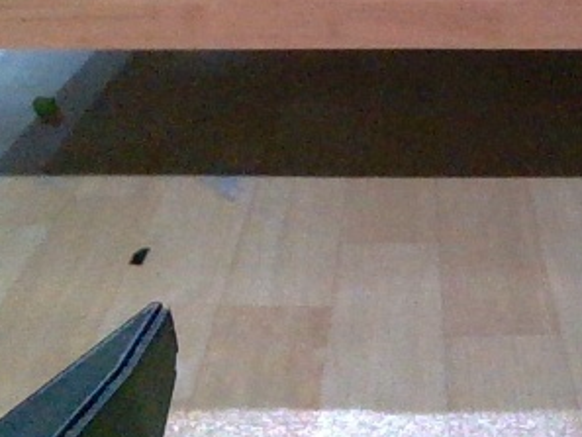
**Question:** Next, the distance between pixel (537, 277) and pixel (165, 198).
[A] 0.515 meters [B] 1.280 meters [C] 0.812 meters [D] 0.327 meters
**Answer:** A

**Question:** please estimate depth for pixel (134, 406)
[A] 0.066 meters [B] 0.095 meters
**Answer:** B

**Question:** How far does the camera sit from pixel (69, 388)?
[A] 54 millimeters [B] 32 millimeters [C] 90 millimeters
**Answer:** C

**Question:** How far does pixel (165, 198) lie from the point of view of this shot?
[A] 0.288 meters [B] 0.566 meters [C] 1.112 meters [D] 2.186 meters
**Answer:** C

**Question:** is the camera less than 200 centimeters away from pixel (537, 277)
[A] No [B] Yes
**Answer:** B

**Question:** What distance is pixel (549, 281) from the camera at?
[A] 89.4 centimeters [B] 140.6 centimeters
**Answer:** A

